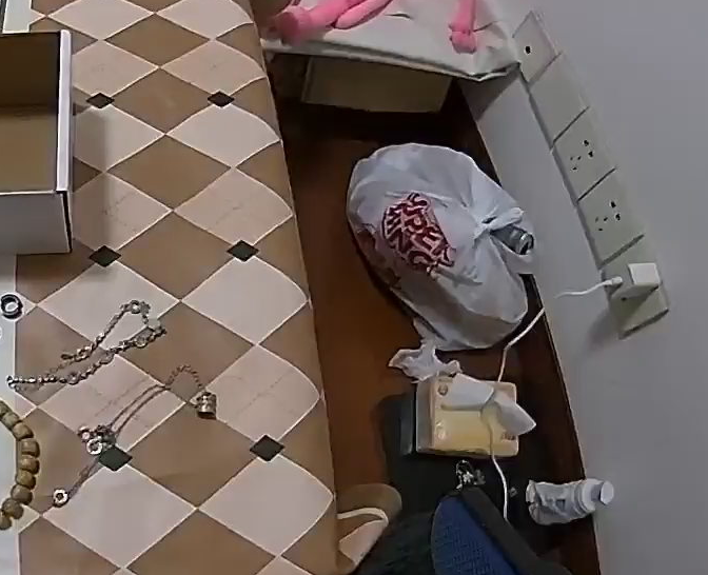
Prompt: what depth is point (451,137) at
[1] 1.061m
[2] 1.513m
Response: 1

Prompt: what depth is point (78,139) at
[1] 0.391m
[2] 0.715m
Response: 1

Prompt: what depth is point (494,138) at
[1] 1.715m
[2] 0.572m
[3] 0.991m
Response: 3

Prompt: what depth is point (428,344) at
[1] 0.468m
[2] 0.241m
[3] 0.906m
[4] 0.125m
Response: 3

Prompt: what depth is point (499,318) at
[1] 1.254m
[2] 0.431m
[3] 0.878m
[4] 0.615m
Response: 3

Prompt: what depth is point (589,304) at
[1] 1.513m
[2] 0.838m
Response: 2

